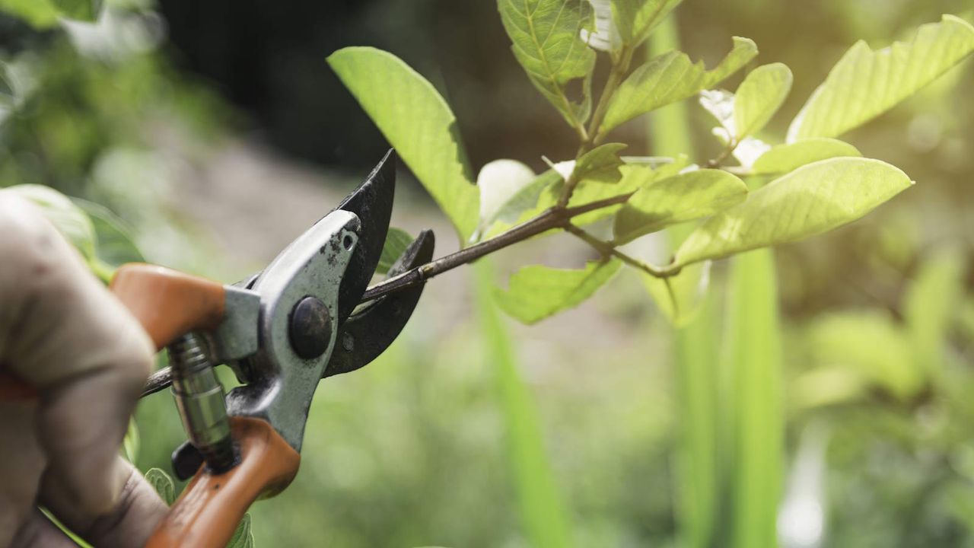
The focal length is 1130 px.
longest dimension the green leaf at (796, 207)
a: 6.6 cm b: 27.9 cm c: 13.5 cm
a
How wide is the orange handle at (228, 489) from the gripper's point of view (centimeters)?
1.6 cm
How long would a straight line from the shear pivot bolt at (310, 328) to the curved blade at (370, 231) be?
a: 4.1 cm b: 7.4 cm
a
The curved blade at (370, 231) — how long is it?
a: 2.4 cm b: 8.0 cm c: 5.3 cm d: 3.6 cm
c
The shear pivot bolt — real length?
a: 3.4 cm b: 1.8 cm
b
Give me the width of the curved blade at (370, 231), please. (Unit: centimeters)
1.7 cm
From where this photo was taken, how far away is the green leaf at (796, 207)?
a: 31.4 cm b: 14.3 cm
a
Which of the orange handle at (228, 489) and the curved blade at (370, 231) is the camera farther from?
a: the curved blade b: the orange handle
a
